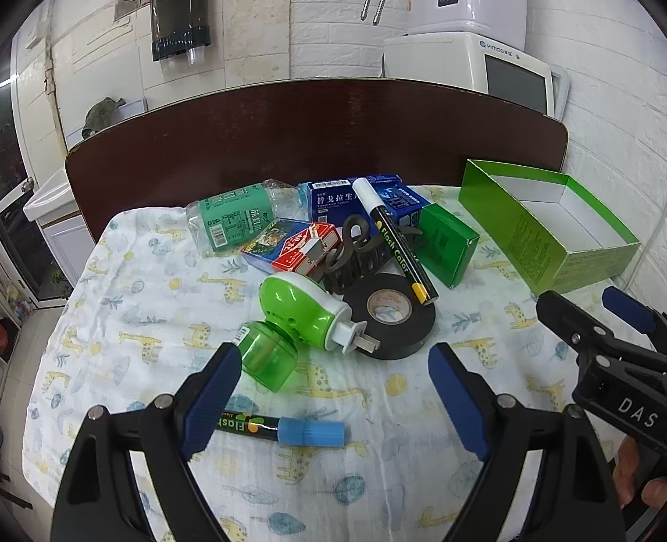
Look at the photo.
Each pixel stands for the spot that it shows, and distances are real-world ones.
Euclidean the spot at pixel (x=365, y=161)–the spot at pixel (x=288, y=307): 0.241 m
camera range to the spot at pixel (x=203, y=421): 0.069 m
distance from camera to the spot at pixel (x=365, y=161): 0.328 m
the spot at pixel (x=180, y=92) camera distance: 0.585 m
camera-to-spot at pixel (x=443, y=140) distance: 0.315 m
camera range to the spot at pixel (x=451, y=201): 0.367 m
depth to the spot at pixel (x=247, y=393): 0.173 m
